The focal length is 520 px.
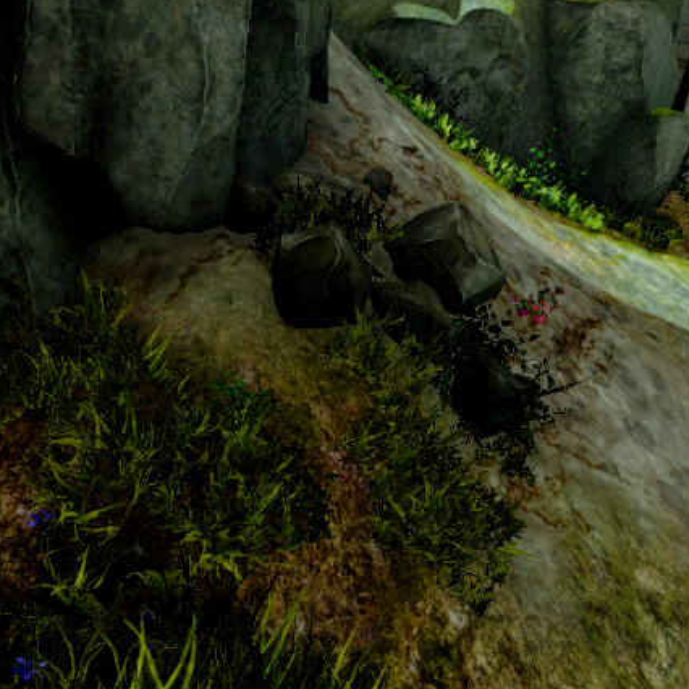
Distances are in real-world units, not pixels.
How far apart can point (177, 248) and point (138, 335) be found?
3.16 ft

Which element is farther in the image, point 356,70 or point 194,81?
point 356,70

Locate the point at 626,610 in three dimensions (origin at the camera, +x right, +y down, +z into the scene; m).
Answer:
(1.87, 1.76, 3.66)

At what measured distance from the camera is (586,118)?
1090cm

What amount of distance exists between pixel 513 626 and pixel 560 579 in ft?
1.83

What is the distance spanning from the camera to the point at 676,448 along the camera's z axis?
5.20 metres

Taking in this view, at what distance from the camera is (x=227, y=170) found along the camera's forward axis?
388cm

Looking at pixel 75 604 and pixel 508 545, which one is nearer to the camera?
pixel 75 604

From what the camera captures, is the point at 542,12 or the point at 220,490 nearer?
the point at 220,490

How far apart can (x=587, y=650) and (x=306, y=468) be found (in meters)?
2.06

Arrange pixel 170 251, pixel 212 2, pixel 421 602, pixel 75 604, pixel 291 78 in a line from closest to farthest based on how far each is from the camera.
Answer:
pixel 75 604, pixel 421 602, pixel 212 2, pixel 170 251, pixel 291 78

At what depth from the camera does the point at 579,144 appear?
1120 cm

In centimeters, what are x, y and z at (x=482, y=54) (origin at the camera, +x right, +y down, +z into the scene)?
(256, -546, 954)

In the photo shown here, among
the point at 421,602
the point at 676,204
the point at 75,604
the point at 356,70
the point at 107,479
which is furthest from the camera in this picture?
the point at 676,204

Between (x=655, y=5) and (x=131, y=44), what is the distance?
10.9 metres

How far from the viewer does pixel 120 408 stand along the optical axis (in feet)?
9.39

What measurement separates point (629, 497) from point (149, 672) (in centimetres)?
391

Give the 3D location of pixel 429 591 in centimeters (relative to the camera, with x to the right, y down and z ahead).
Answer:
(49, 145, 317)

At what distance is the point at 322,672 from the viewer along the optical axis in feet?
7.21

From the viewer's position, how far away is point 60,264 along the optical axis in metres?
3.77

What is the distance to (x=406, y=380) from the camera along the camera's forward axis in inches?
156

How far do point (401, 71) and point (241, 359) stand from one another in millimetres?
7457

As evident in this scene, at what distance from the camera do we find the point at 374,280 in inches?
190
